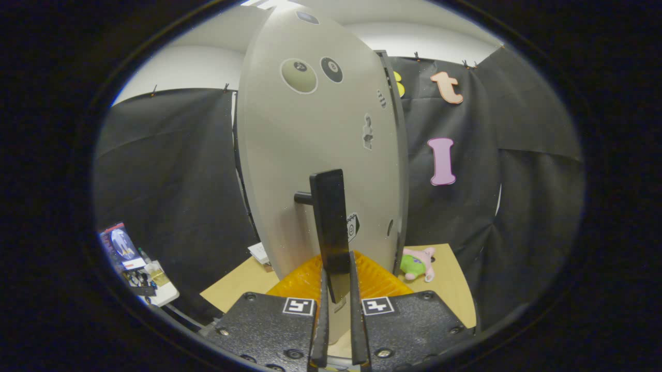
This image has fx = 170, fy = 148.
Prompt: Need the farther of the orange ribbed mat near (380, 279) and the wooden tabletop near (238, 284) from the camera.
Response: the wooden tabletop

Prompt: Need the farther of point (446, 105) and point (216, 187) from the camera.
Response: point (216, 187)

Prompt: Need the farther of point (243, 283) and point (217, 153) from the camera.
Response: point (217, 153)

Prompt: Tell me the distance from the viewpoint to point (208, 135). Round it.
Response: about 34 inches

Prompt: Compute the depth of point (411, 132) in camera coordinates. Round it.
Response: about 34 inches

